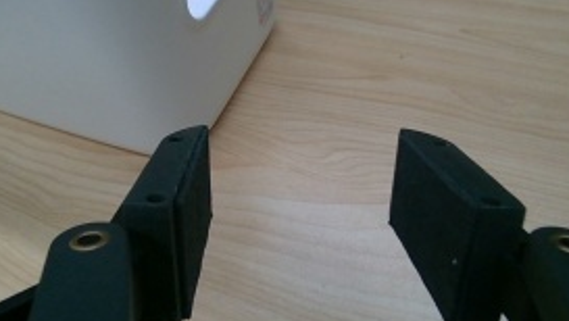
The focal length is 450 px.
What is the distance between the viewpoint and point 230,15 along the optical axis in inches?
10.58

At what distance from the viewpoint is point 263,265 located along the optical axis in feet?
0.820

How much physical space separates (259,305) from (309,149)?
103 mm

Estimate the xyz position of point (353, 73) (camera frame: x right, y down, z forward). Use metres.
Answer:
(0.049, -0.062, 0.324)

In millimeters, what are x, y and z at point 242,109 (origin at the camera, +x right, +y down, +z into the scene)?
(-29, -36, 315)

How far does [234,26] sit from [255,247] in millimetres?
135

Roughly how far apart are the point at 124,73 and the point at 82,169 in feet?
0.337

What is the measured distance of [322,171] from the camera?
280 mm

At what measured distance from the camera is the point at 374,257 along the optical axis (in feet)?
0.810

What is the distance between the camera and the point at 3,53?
24.6cm

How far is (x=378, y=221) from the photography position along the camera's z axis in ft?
0.848

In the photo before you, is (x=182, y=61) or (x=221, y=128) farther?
(x=221, y=128)

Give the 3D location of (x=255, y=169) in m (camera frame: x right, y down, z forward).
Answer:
(-0.019, 0.006, 0.285)

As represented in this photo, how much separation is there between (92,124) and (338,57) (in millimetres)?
178

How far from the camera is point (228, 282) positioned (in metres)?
0.246

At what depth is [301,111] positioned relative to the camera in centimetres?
30.9

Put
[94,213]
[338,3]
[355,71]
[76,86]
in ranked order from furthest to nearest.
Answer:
[338,3] > [355,71] > [94,213] > [76,86]

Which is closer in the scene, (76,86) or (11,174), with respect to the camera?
(76,86)

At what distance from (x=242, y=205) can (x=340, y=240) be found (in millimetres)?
61

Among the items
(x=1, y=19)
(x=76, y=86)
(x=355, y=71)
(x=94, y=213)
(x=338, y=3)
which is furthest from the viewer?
(x=338, y=3)

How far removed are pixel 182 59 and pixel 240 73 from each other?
0.261 ft

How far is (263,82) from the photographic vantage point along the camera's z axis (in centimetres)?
32.8
